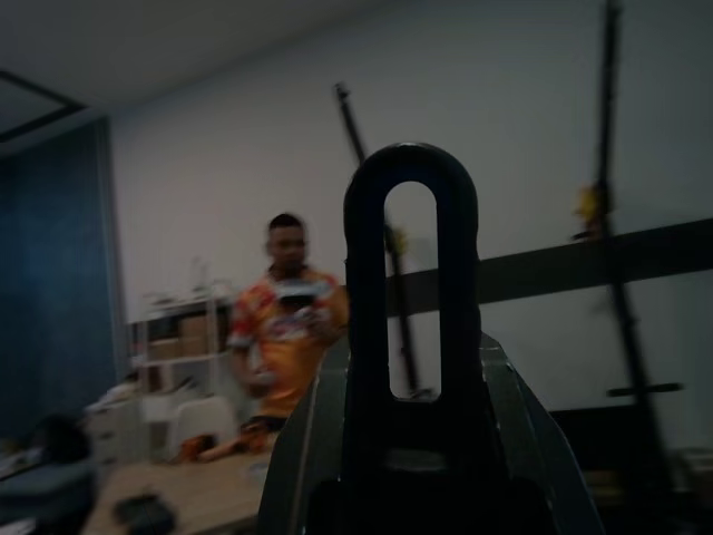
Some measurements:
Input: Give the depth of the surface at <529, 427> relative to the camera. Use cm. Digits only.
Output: 6.9
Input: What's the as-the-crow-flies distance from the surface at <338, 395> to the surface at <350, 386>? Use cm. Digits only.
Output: 0.4
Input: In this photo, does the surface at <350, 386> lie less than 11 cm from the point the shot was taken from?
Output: Yes.
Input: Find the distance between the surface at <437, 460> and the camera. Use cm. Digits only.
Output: 7.9
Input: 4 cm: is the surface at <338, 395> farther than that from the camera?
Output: Yes.
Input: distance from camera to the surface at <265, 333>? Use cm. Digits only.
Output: 150.2
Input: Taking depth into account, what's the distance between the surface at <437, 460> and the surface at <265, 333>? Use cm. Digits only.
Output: 147.0
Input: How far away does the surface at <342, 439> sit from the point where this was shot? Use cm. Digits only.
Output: 7.0
